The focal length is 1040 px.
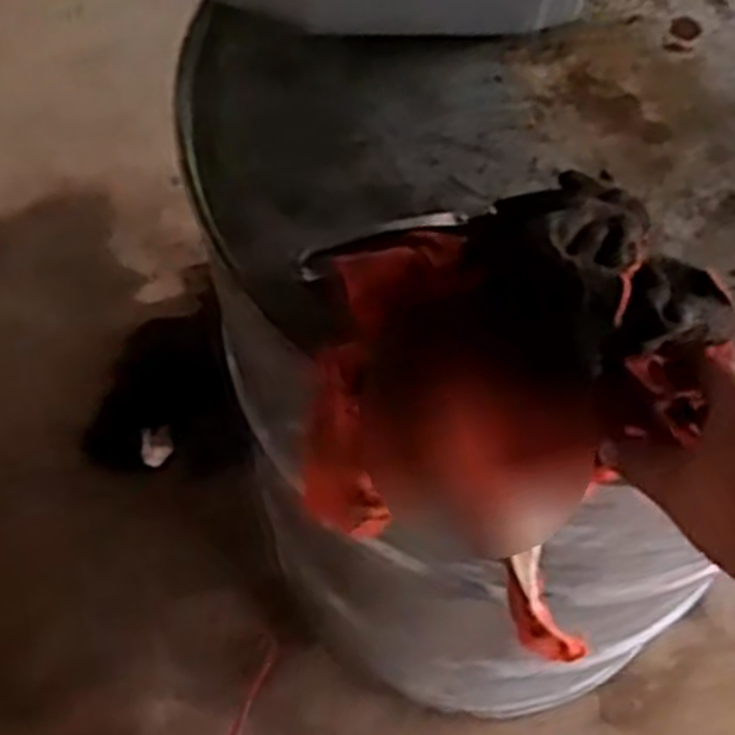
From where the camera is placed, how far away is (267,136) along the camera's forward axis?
69.7 cm

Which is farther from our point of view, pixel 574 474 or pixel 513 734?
pixel 513 734

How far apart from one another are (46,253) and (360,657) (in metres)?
0.796

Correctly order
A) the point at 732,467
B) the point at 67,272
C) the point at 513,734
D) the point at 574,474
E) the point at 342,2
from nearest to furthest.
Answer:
the point at 732,467
the point at 574,474
the point at 342,2
the point at 513,734
the point at 67,272

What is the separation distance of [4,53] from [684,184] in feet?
5.175

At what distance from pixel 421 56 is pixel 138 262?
1.064 meters

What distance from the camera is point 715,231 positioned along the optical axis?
0.669 meters

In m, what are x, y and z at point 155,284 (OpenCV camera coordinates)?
(-0.348, -0.137, 1.701)

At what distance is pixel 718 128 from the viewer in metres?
0.706

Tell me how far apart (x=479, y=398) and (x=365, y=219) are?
0.155 m

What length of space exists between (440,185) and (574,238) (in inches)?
5.05

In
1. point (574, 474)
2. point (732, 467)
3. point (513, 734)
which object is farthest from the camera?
point (513, 734)

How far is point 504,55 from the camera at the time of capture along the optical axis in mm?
733

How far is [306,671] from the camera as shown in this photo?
52.67 inches

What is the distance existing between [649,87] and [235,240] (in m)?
0.311

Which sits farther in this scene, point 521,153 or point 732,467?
point 521,153

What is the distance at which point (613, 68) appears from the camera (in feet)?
2.386

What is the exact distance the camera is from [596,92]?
0.719m

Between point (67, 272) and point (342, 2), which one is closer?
point (342, 2)

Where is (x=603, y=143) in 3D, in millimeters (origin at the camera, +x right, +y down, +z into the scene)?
(160, -152, 694)

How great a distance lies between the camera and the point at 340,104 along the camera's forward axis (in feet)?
2.297

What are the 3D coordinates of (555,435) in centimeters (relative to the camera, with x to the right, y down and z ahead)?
(10.2, 3.6, 56.8)

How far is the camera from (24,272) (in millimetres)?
1613
